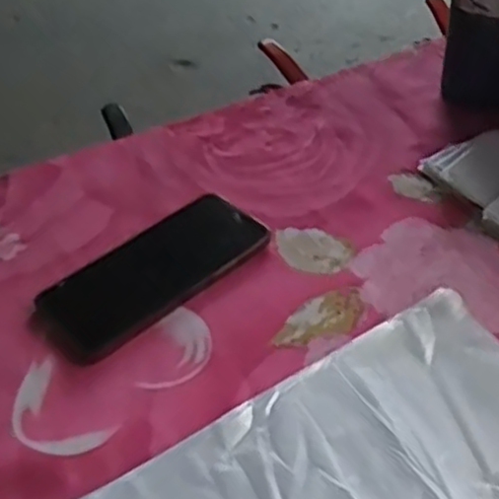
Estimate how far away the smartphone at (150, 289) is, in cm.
54.2
